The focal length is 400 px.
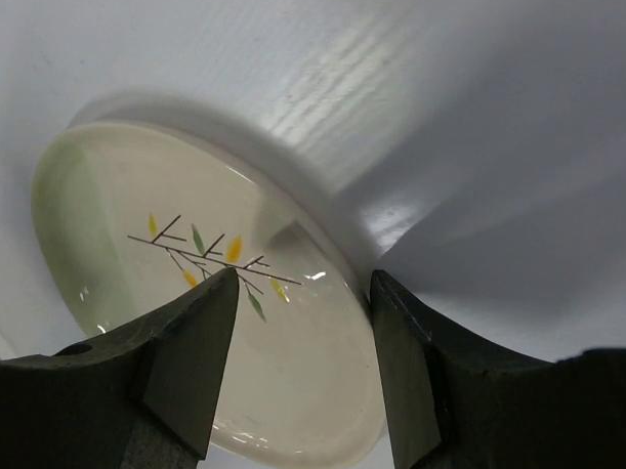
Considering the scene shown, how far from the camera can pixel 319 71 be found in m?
0.120

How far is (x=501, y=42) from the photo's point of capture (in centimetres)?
9.6

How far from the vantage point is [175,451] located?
0.290ft

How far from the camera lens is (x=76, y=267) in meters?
0.235

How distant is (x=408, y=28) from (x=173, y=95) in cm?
8.9

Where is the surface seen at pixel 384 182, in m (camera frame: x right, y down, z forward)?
(0.023, -0.016, 0.127)

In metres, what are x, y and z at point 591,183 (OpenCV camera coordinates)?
(0.071, -0.013, 0.100)

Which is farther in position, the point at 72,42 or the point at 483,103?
the point at 72,42

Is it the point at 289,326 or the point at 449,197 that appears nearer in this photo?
the point at 449,197

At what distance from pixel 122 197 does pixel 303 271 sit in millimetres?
92

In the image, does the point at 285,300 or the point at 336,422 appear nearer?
the point at 285,300

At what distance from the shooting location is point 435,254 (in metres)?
0.132

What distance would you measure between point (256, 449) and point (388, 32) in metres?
0.244

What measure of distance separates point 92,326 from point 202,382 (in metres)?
0.192

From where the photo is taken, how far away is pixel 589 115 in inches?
3.68

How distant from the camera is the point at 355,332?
0.161 m

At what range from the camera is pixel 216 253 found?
6.84 inches

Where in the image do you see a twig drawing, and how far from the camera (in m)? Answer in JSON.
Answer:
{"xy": [201, 256], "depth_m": 0.179}
